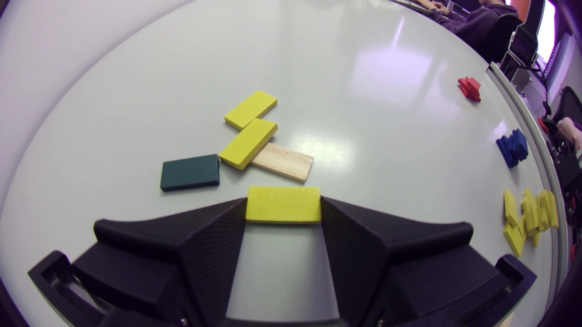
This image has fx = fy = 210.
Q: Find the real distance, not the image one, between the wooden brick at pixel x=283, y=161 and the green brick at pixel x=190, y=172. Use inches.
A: approx. 2.4 in
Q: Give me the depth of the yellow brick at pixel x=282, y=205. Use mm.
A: approx. 142 mm
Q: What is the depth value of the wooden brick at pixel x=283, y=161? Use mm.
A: approx. 133 mm
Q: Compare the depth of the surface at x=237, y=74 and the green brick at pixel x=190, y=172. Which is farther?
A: the surface at x=237, y=74
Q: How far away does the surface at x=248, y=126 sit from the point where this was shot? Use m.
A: approx. 0.147 m
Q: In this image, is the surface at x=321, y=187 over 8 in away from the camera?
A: no
